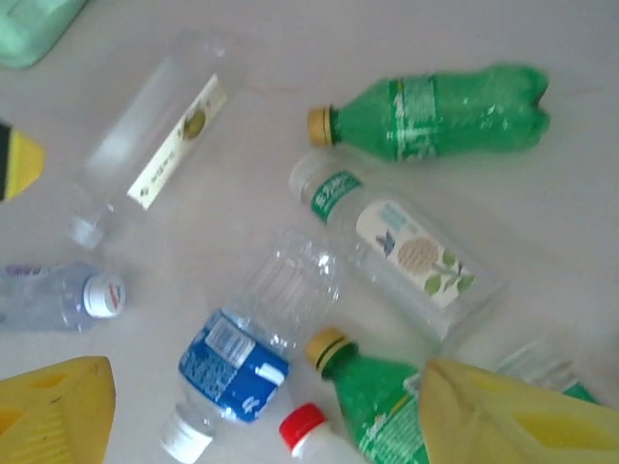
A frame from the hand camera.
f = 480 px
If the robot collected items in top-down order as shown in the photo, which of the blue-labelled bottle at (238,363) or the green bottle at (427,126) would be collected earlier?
The green bottle.
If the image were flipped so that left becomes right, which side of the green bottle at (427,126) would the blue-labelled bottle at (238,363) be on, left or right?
Right.
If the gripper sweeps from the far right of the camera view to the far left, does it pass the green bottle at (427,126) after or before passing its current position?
Before.
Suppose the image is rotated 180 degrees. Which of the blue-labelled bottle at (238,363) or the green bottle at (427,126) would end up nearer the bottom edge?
The green bottle.
